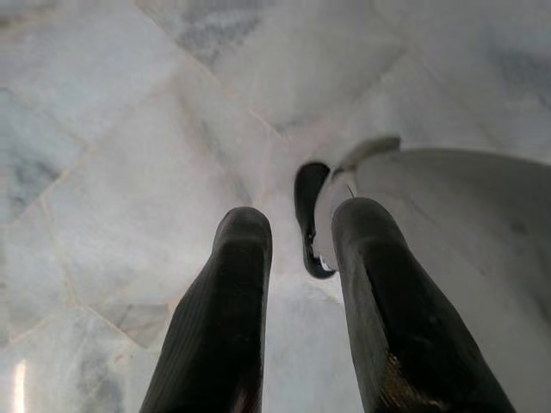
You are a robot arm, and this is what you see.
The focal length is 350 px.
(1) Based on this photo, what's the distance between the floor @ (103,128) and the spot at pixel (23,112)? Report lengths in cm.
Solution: Estimated: 14.0 cm.
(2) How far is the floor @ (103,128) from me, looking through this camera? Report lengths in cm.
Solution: Roughly 59.5 cm from the viewpoint.
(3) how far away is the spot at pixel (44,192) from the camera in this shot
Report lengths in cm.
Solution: It's 60.7 cm away.
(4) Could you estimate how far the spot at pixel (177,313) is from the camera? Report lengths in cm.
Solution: Depth: 6.4 cm.
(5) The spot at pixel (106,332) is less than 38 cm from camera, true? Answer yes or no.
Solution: no
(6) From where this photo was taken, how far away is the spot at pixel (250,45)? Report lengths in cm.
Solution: Depth: 57.7 cm.
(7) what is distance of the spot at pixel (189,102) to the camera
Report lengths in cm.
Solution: Around 58.9 cm.
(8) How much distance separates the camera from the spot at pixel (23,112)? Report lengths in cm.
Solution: About 59.2 cm from the camera.
